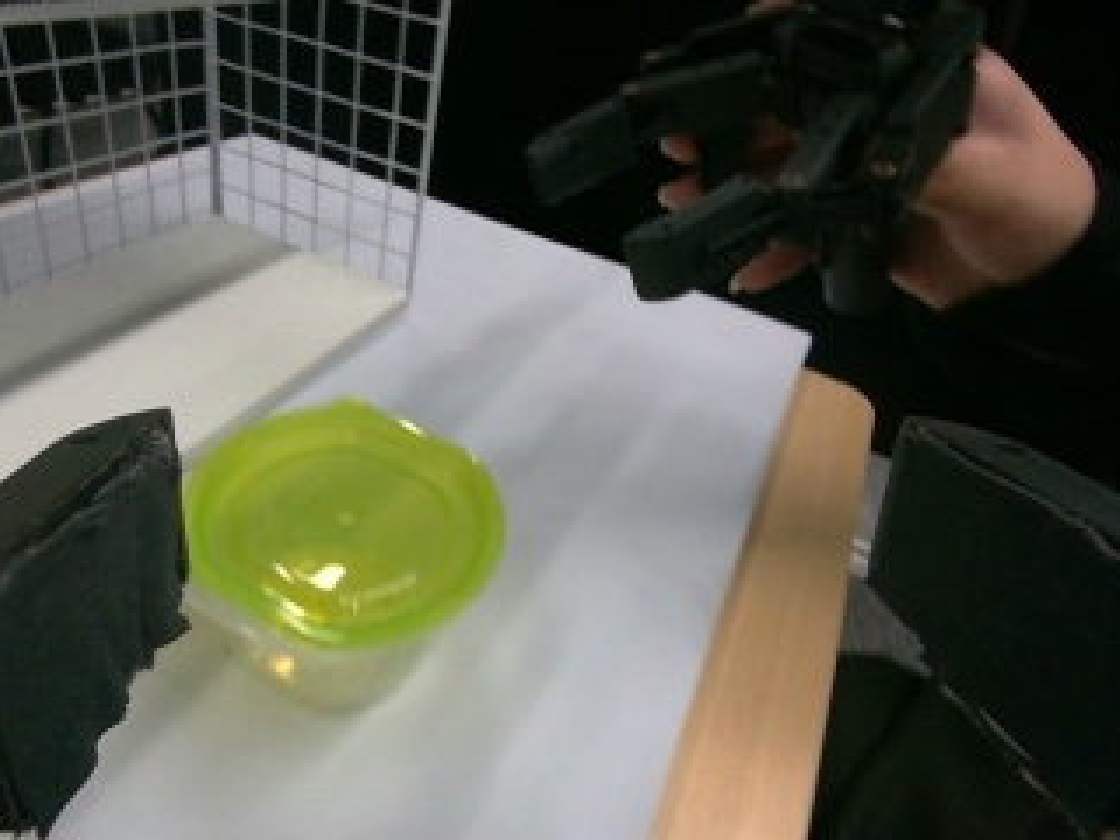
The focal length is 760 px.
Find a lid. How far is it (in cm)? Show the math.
Position in the image: (344, 519)
Endpoints: (206, 456), (472, 589)
Size in the image = √((472 - 206)² + (589 - 456)²) = 297 px
True size ≈ 10.0 cm
Distance = focal length · true size / size in the image = 760 · 10.0 / 297 = 25.6 cm
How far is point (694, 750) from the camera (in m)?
0.290
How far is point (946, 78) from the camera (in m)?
0.207
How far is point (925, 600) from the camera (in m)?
0.085
